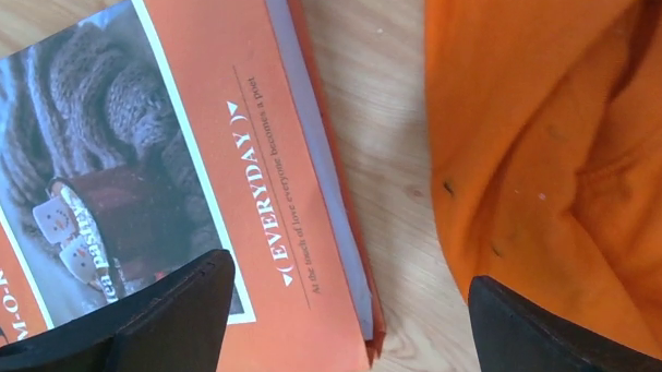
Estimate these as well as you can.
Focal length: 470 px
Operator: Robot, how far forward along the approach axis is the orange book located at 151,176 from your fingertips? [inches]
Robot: ~2.7 inches
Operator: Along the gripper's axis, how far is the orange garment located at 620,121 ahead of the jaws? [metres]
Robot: ~0.041 metres
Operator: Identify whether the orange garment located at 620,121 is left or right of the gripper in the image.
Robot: right
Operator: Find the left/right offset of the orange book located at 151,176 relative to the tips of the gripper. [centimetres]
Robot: 8.9 centimetres left
